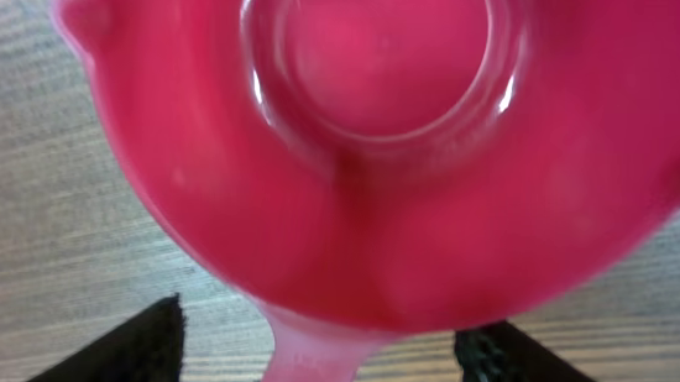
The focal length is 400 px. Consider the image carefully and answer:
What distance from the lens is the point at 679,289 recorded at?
0.130 m

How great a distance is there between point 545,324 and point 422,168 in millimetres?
79

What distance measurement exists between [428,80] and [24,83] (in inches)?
4.21

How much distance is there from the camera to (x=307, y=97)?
0.102 meters

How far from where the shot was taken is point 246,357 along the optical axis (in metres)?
0.155

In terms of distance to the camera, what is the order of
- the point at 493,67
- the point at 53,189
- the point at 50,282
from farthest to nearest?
the point at 50,282
the point at 53,189
the point at 493,67

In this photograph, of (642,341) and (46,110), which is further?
(642,341)

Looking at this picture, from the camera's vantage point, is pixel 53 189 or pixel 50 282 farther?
pixel 50 282

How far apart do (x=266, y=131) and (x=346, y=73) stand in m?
0.026

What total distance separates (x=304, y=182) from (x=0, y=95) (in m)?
0.087

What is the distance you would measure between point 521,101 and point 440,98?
0.063 ft

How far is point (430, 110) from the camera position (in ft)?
0.337

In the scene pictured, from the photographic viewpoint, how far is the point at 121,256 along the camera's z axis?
0.435 feet

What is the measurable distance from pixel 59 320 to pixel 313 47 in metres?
0.143

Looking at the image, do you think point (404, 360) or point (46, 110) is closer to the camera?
point (46, 110)

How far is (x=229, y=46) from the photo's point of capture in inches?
3.70

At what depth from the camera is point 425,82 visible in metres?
0.099

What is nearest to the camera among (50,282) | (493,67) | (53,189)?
(493,67)

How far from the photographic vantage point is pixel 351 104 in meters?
0.103

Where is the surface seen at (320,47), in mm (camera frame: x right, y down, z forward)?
(-5, -35, 96)

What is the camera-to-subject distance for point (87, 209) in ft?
0.405

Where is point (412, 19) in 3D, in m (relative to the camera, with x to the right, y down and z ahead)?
(0.017, -0.040, 0.092)

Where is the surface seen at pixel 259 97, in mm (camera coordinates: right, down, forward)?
(-21, -24, 102)
